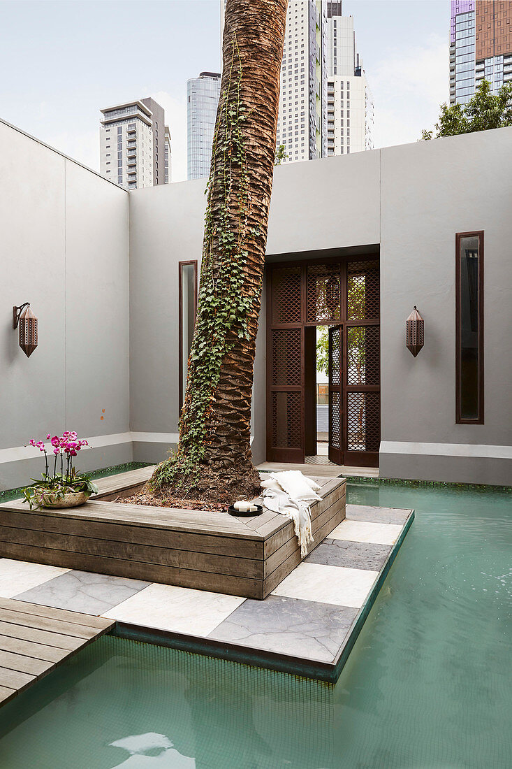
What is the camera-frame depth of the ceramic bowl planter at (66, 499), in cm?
330.3
